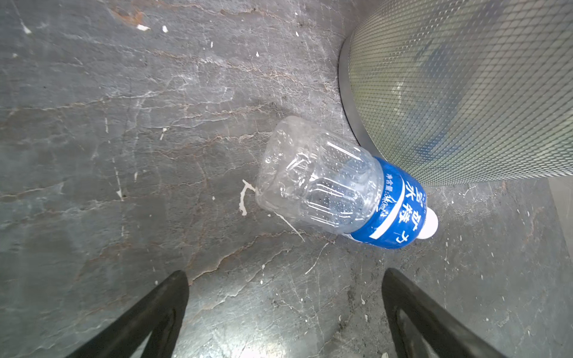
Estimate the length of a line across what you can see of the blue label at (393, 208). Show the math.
Physical span: about 5.4 cm
Edges: (381, 246), (405, 172)
Span in the image = sqrt((405 - 381)^2 + (246 - 172)^2) = 78 px
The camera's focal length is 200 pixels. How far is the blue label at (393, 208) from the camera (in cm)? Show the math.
Distance = focal length * physical span / span in the image = 200 * 5.4 / 78 = 13.8 cm
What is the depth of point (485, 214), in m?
0.316
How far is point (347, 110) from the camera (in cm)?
21.5
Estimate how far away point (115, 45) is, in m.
0.135
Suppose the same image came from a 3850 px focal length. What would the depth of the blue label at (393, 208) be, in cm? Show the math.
Distance = focal length * physical span / span in the image = 3850 * 5.4 / 78 = 266.5 cm
